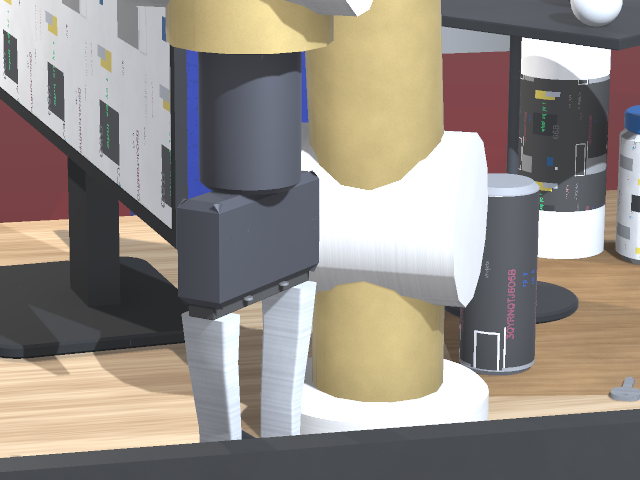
Along the camera's viewing axis, the key located at x=626, y=391 is 1.60 m out.
The depth at the can located at x=504, y=282 is 1.62 m.
The additional distance from the camera to the spot at pixel x=595, y=195, beyond the spot at pixel x=477, y=257, is 0.44 m.
In this image, the depth of the spot at pixel x=273, y=326 is roughly 1.25 m.
Between the spot at pixel x=331, y=205 and the spot at pixel x=79, y=358, the one lying at greater depth is the spot at pixel x=79, y=358.
From the lens, the spot at pixel x=475, y=396 is about 1.49 m away.
distance from the spot at pixel x=475, y=396 to the can located at x=504, y=282 is roughly 0.15 m
